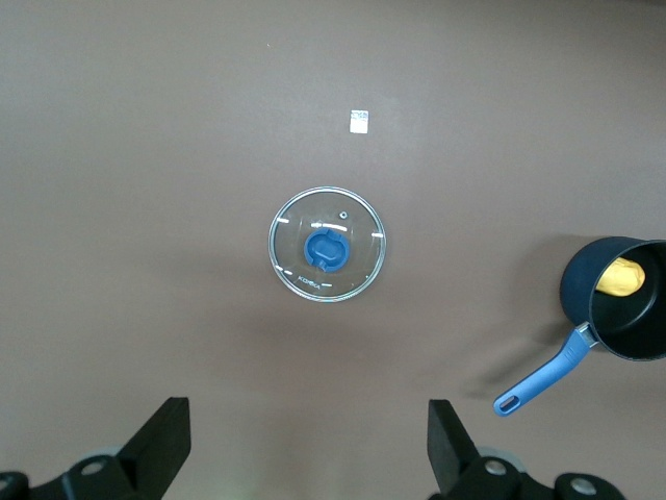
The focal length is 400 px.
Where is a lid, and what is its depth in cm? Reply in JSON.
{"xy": [327, 244], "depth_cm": 55.7}
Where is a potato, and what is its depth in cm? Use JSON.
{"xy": [620, 276], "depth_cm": 56.6}
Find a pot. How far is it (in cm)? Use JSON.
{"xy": [583, 292], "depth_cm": 55.8}
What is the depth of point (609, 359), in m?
0.640
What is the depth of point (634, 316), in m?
0.604
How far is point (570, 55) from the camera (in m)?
0.558
